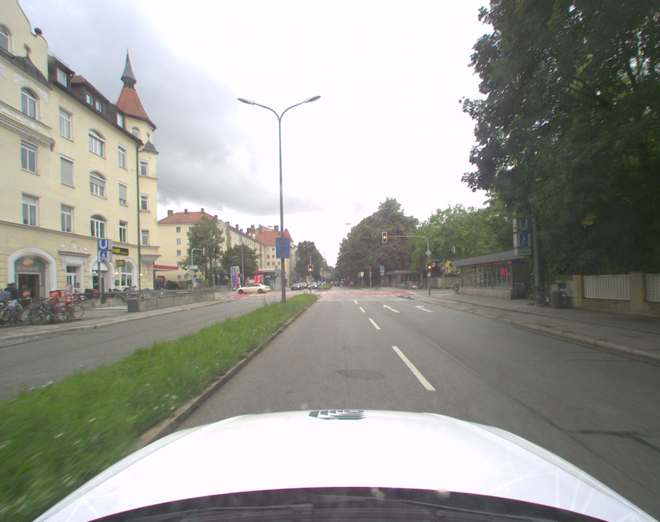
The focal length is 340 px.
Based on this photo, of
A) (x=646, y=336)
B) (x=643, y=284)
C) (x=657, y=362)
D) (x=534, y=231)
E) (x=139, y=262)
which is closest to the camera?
(x=657, y=362)

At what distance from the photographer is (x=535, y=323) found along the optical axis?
1125 centimetres

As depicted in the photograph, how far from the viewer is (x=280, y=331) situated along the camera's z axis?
995cm

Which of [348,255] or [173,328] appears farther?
[348,255]

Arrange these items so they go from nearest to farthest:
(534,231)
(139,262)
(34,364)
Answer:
(34,364), (534,231), (139,262)

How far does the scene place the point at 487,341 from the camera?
8.40m

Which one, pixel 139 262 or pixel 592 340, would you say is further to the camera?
pixel 139 262

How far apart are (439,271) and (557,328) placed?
46.5 meters

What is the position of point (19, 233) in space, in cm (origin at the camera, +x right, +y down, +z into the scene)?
(-1940, -162, 2135)

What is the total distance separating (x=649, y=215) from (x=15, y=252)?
103 ft

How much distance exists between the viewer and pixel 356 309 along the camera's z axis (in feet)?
58.7

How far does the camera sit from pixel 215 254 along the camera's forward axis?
222ft

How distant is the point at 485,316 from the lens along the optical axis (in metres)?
14.3

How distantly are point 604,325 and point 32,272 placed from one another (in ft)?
100

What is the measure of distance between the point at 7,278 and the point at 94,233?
855 centimetres

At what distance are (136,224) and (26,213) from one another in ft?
33.8

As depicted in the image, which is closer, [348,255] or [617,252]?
[617,252]

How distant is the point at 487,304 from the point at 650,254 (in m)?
8.57

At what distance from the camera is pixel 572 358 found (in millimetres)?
6602

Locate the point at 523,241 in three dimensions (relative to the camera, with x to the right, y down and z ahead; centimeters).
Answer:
(967, -93, 1693)

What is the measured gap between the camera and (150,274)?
35903 mm

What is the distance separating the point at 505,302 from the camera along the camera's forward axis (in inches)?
756

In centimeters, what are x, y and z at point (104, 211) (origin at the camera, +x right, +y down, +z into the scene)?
(-1930, -408, 2936)
